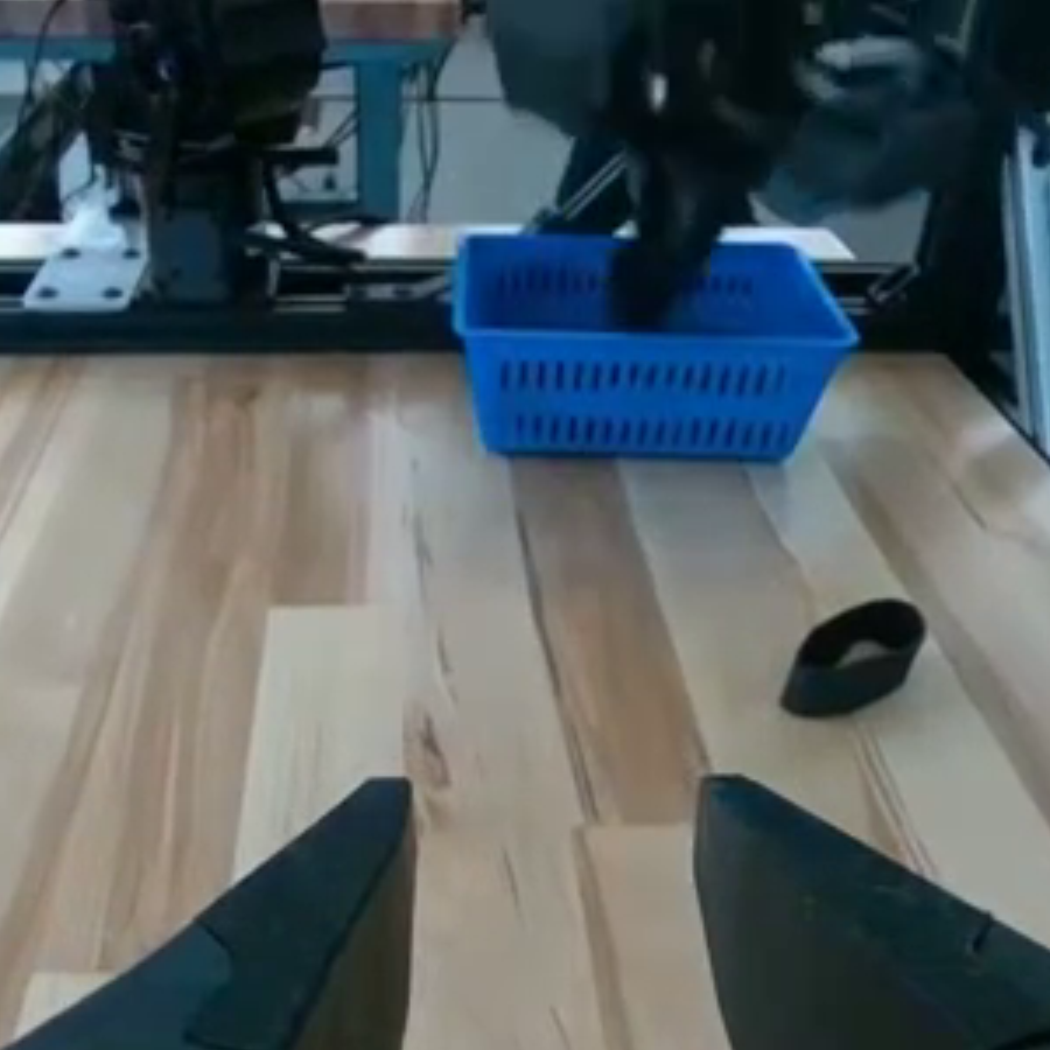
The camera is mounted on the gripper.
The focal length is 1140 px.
> How wide must the gripper open to fit around the black clamp near x=859, y=649 in centimeters? Roughly is fine.
approx. 3 centimeters
> Which would the camera see as farther away: the black clamp near x=859, y=649 or the blue basket?
the blue basket
> Please give distance of the blue basket near x=705, y=393 from the black clamp near x=859, y=649. Use centimeters. Roughly is fine.
approx. 13 centimeters
